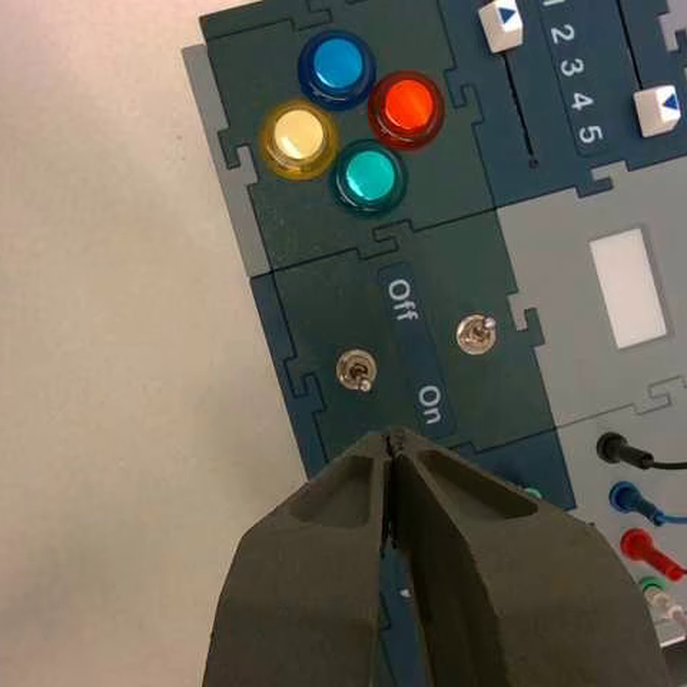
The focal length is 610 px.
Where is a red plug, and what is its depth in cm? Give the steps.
Position in the image: (636, 544)
Edge pixels: (624, 533), (674, 580)
Span in the image = √((674 − 624)² + (580 − 533)²) = 69 px
True span ≈ 2.8 cm
Distance = focal length × true span ÷ span in the image = 610 × 2.8 ÷ 69 = 24.8 cm
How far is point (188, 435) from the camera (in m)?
0.34
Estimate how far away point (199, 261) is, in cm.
33.6
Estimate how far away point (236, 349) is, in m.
0.34
